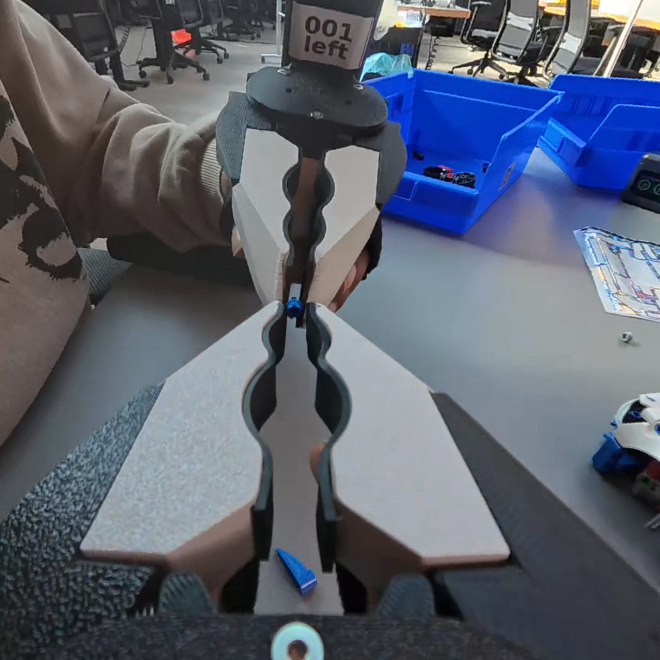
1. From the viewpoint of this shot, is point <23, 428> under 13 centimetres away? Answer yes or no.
no
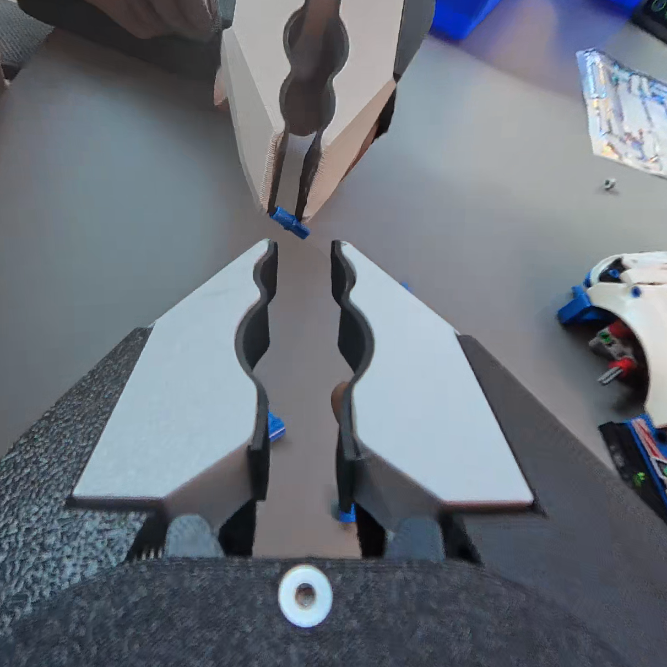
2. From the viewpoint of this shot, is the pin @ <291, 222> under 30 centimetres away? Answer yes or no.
yes
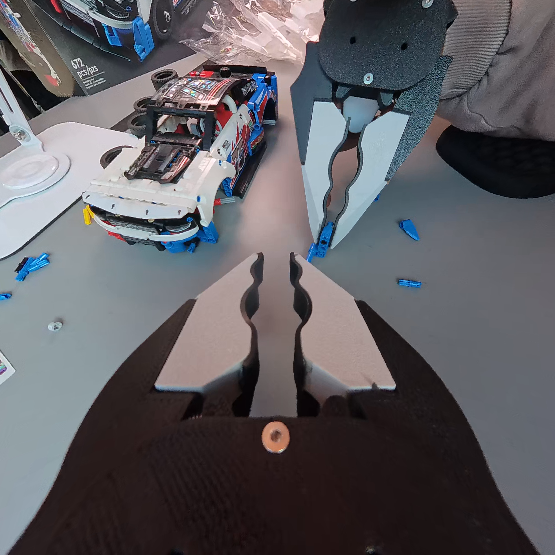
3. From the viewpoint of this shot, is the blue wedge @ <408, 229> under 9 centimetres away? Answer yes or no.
no
